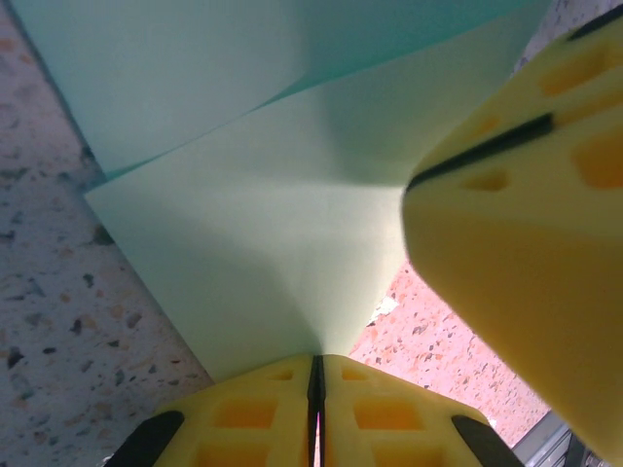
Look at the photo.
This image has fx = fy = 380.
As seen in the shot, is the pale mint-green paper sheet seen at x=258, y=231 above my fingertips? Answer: Yes.
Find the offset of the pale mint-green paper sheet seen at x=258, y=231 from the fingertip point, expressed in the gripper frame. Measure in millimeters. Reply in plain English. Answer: 11 millimetres to the left, 40 millimetres up and 3 millimetres back to reach the pale mint-green paper sheet seen at x=258, y=231.
